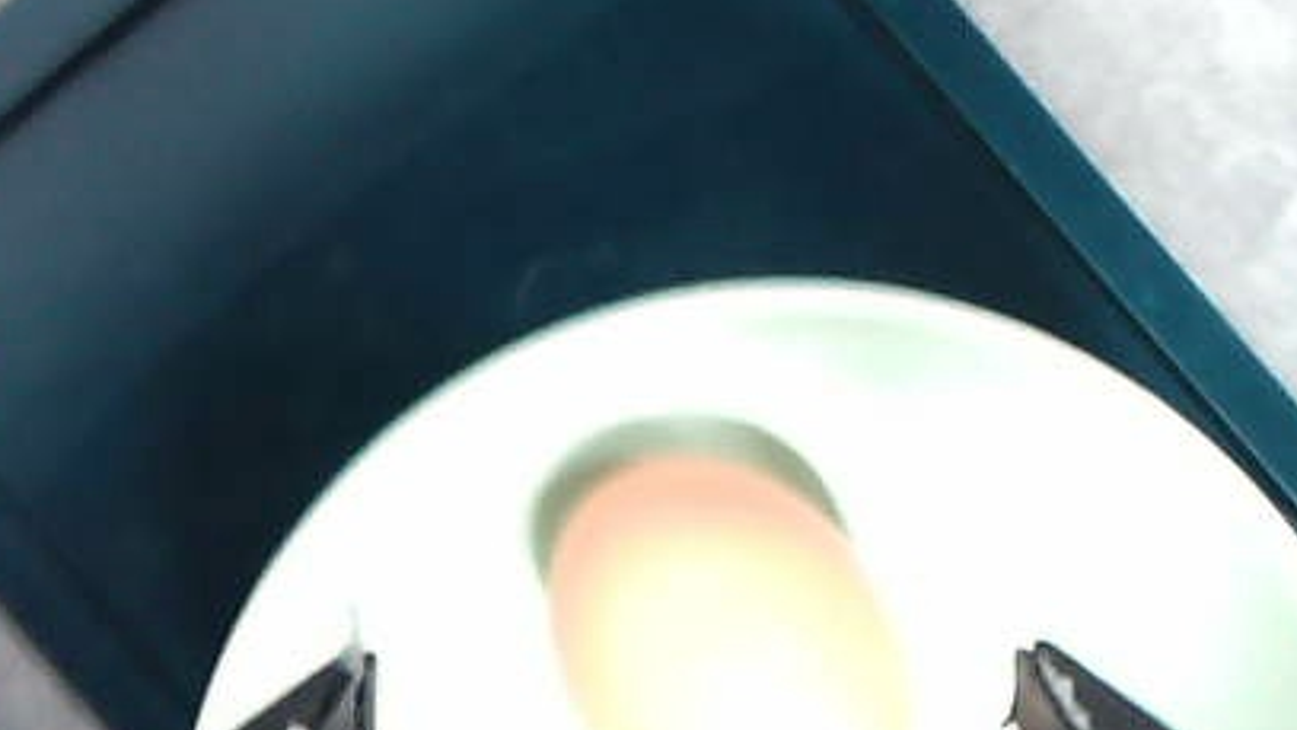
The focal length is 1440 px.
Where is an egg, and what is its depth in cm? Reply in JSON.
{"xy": [728, 655], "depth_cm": 19.1}
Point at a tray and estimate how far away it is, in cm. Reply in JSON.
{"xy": [511, 27], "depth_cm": 21.6}
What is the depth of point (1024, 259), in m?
0.22
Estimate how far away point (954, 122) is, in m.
0.22
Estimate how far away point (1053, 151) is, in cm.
21.4
